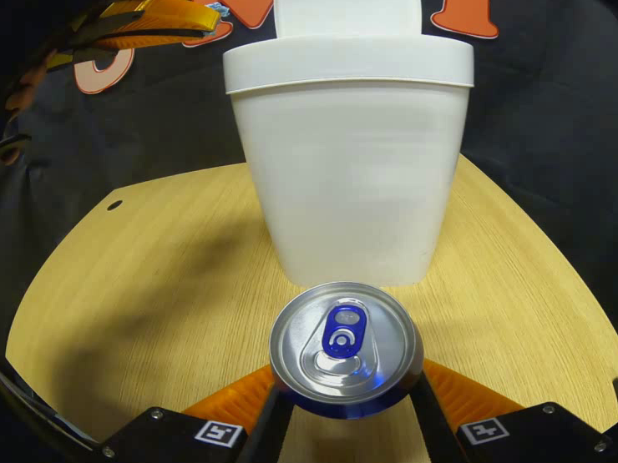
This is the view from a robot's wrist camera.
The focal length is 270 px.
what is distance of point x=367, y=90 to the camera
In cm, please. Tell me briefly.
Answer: Depth: 15.0 centimetres.
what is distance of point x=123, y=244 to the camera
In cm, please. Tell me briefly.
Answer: Depth: 41.7 centimetres.
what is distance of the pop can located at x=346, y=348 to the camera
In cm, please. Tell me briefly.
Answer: Depth: 9.5 centimetres.
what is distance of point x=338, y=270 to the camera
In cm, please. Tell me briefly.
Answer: Depth: 27.3 centimetres.
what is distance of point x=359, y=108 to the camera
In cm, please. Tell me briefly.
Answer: Depth: 16.1 centimetres.
